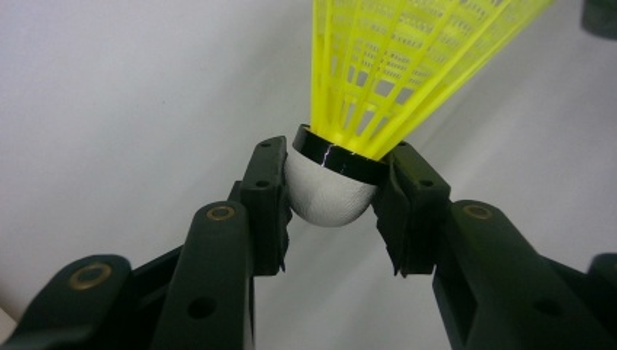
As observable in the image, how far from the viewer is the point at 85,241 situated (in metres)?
0.143

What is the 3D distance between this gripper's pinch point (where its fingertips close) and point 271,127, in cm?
4.5

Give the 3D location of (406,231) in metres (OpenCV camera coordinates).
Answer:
(0.025, 0.014, 0.080)

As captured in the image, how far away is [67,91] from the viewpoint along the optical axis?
0.144 metres

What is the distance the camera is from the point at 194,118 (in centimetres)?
14.3

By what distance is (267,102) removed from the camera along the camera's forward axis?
14.3cm

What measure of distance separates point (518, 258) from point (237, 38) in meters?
0.135

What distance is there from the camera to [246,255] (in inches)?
2.55

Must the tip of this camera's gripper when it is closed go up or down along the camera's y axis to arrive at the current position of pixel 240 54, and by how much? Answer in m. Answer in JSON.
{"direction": "up", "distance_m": 0.050}

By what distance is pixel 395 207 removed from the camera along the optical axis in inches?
3.37

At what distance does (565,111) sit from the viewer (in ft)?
0.464

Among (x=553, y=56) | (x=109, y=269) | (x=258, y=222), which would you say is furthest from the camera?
(x=553, y=56)

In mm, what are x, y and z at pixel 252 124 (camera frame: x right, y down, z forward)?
(-25, -23, 143)

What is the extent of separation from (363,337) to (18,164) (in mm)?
176

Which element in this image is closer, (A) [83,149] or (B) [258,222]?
(B) [258,222]

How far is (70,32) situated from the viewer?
0.144m

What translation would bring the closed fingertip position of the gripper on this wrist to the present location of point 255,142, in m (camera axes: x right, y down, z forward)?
(-0.029, -0.010, 0.035)

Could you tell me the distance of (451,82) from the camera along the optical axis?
7.8cm

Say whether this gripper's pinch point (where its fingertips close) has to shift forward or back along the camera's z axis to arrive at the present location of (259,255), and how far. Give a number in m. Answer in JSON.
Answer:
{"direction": "back", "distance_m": 0.021}

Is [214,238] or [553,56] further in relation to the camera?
[553,56]

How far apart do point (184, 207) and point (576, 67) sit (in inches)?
7.43

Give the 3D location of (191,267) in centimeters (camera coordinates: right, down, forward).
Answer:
(-2.3, 1.8, 6.1)

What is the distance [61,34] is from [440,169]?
184 millimetres

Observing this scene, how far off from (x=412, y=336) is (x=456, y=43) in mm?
125

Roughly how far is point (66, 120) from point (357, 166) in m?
0.138

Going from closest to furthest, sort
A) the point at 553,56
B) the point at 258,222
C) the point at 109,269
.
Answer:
the point at 109,269
the point at 258,222
the point at 553,56

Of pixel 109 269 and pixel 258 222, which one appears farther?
pixel 258 222
